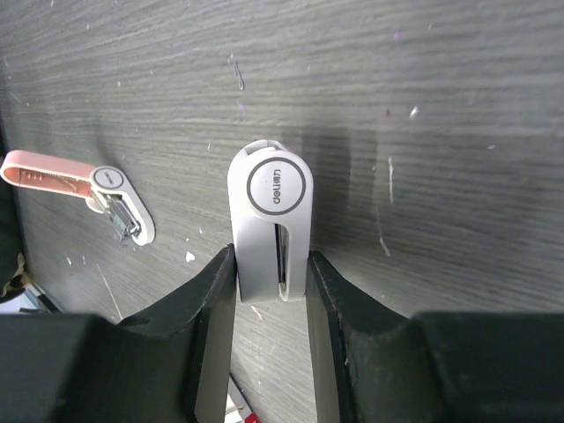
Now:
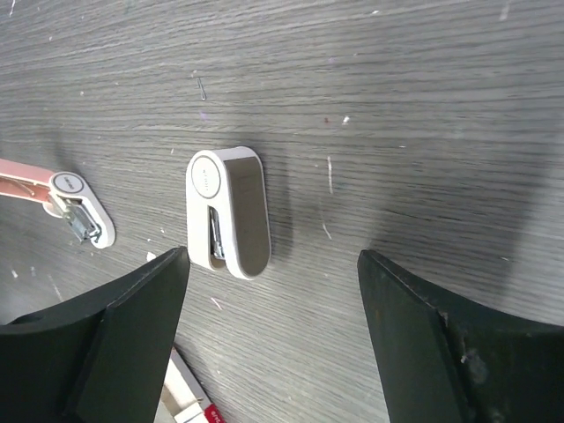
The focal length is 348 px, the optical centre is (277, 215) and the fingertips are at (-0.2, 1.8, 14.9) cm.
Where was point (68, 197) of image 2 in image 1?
[109, 192]
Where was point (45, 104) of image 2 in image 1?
[86, 96]
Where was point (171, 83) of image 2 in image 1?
[206, 70]
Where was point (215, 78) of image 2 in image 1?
[254, 64]
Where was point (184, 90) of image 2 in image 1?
[220, 78]
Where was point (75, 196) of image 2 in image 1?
[115, 192]
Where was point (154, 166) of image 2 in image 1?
[191, 162]
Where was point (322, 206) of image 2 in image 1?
[379, 217]
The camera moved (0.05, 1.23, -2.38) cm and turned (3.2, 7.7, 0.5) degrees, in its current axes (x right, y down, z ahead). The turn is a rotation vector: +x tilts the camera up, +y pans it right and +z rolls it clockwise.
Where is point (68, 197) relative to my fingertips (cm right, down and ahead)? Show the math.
Match in image 1: (109, 192)
Lens distortion: small
Corrected for the turn = (109, 192) rotated by (-3.2, -7.7, -0.5) degrees = (47, 212)
Parallax in x = 47 - 68 = -21 px
Pixels from centre = 47 - 277 = -230 px
Depth = (focal length · move right - pixels from centre · move ahead) / parallax = (348 · 0.05 - (-230) · (-2.38)) / (-21) = (17.4 - 547.4) / (-21) = -530 / (-21) = 25.2 cm
Right of the camera ≈ -15.3 cm
Down from the camera ≈ -1.3 cm
From the fingertips = (right, down, depth) - fingertips = (-15.3, -1.3, 25.2) - (-0.2, 1.8, 14.9) = (-15.1, -3.1, 10.3) cm
Between the fingers? no
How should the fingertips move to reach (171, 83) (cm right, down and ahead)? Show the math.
Match in image 1: (206, 70)
Lens distortion: small
Corrected for the turn = (206, 70) rotated by (-3.2, -7.7, -0.5) degrees = (157, 88)
Parallax in x = 157 - 171 = -14 px
Pixels from centre = 157 - 277 = -120 px
Depth = (focal length · move right - pixels from centre · move ahead) / parallax = (348 · 0.05 - (-120) · (-2.38)) / (-14) = (17.4 - 285.6) / (-14) = -268.2 / (-14) = 19.2 cm
Right of the camera = (x - centre x) · depth / focal length = (171 - 277) · 19.2 / 348 = -5.8 cm
Down from the camera = (y - centre y) · depth / focal length = (83 - 215) · 19.2 / 348 = -7.3 cm
From the fingertips = (right, down, depth) - fingertips = (-5.8, -7.3, 19.2) - (-0.2, 1.8, 14.9) = (-5.6, -9.1, 4.3) cm
Between the fingers? no
